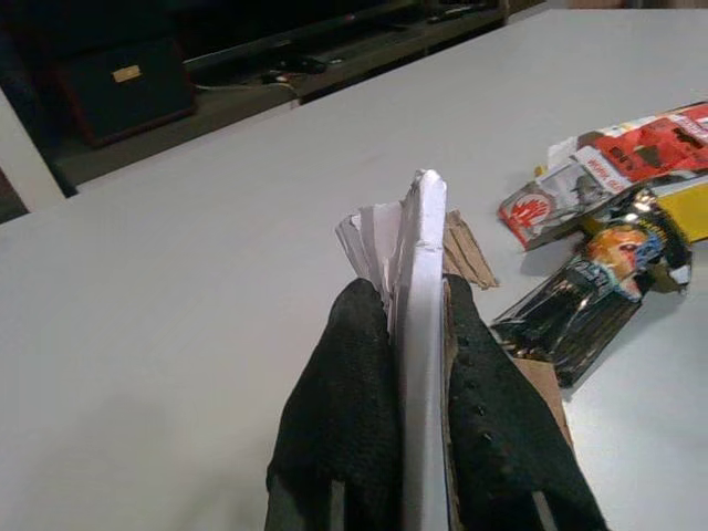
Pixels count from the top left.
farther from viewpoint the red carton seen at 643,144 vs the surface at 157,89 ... The surface at 157,89.
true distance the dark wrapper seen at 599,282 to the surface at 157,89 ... 0.85 m.
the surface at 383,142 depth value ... 0.45 m.
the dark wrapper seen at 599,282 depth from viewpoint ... 0.21 m.
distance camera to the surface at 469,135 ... 0.44 m.
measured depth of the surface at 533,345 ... 0.20 m.
